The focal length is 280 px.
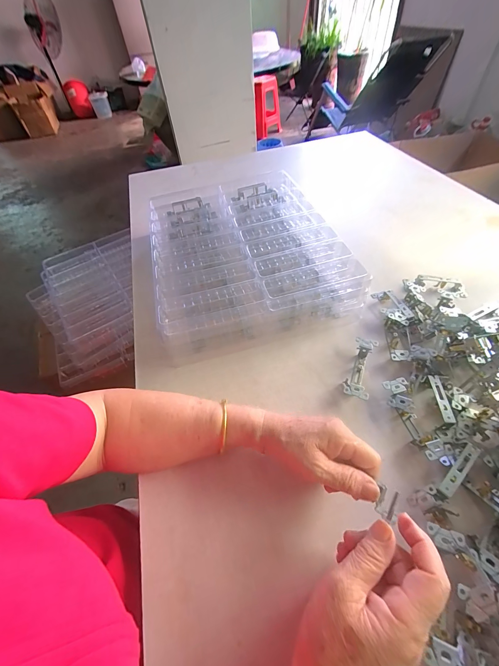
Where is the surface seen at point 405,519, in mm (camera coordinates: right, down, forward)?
(138, 164, 243)

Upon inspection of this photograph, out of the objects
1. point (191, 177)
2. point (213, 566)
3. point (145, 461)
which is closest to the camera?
point (213, 566)

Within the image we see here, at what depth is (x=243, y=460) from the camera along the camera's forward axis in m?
0.36

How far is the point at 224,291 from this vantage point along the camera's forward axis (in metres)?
0.47

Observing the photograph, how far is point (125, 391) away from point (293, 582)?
0.937 feet

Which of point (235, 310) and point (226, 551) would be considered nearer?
point (226, 551)

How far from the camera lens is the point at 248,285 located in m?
0.47

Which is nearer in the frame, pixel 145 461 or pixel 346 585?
pixel 346 585

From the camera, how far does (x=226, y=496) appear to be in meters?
0.34

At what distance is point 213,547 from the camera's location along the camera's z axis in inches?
12.07

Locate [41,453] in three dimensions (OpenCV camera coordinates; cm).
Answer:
(-19.2, 11.1, 25.6)

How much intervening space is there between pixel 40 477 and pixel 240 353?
0.30 meters

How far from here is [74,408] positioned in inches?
12.06

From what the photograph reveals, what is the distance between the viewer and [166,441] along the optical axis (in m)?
0.33

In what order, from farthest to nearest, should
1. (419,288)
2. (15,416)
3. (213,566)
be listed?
(419,288) > (213,566) > (15,416)

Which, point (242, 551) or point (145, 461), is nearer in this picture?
point (242, 551)

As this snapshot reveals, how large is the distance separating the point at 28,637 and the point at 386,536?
257 mm

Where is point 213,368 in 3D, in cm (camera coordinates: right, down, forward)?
(-6.0, 5.9, 45.6)

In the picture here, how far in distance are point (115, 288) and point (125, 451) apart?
60.9 cm

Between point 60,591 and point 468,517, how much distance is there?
1.275ft

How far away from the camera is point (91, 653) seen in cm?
17.8

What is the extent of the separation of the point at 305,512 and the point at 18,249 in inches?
102.62

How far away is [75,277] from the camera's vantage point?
860 mm
